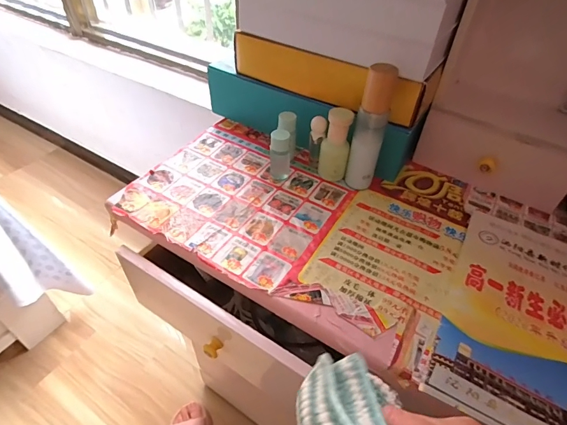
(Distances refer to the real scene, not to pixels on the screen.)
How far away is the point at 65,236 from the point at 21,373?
494mm

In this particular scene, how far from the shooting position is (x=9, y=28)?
4.702 ft

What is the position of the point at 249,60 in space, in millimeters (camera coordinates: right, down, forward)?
(-56, -250, 606)

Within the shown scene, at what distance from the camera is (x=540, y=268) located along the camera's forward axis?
46.6 cm

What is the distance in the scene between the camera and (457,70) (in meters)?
0.64

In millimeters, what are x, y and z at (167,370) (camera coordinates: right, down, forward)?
(-334, 455, 1060)

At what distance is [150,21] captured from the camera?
4.387 feet

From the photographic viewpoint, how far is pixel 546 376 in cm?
36.5

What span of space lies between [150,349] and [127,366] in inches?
2.92

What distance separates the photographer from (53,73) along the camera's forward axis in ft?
4.74

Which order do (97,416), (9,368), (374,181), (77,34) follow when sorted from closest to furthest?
(374,181) < (97,416) < (9,368) < (77,34)

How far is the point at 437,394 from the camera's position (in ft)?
1.14

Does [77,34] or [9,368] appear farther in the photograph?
[77,34]

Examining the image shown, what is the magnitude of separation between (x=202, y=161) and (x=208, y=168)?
0.068ft

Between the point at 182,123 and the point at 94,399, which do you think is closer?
the point at 94,399

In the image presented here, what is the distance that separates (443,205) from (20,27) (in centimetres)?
164.7

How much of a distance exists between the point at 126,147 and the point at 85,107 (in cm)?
23.0

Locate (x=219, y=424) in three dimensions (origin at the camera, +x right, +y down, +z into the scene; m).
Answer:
(-0.170, 0.564, 0.979)

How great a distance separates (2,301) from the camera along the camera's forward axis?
944 millimetres

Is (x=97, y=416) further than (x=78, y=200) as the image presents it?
No

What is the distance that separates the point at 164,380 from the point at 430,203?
89.1cm

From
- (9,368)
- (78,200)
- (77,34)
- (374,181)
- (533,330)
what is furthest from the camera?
(78,200)

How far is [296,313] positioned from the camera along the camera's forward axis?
410 mm
